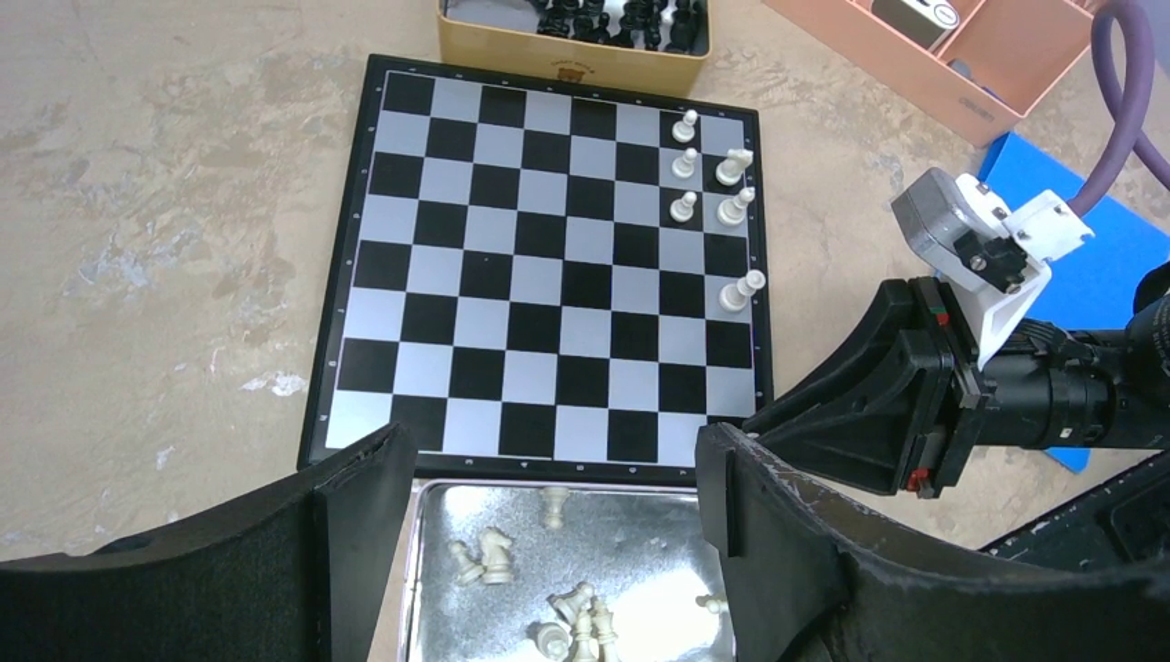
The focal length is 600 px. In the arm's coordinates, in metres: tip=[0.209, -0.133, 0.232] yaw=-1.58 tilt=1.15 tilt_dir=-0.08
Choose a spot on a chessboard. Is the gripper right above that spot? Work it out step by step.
Chessboard: at (530, 331)
Where the gripper would land: (521, 491)
Gap right in the picture: about 0.001 m
Gap up in the picture: about 0.095 m
Picture right, in the arm's axes = (cos(yaw), sin(yaw)) = (cos(-1.58), sin(-1.58)) = (-0.009, -1.000)
Picture up, in the arm's axes = (-sin(yaw), cos(yaw)) = (1.000, -0.009)
Move = gap right * picture right + gap up * picture up = 0.001 * (-0.009, -1.000) + 0.095 * (1.000, -0.009) = (0.095, -0.002) m
Goal = tip + move = (0.209, -0.133) + (0.095, -0.002) = (0.304, -0.135) m
Distance to move = sqrt(0.095^2 + (-0.002)^2) = 0.095 m
Lined up (within 0.02 m)? 0.095 >= 0.02, so no
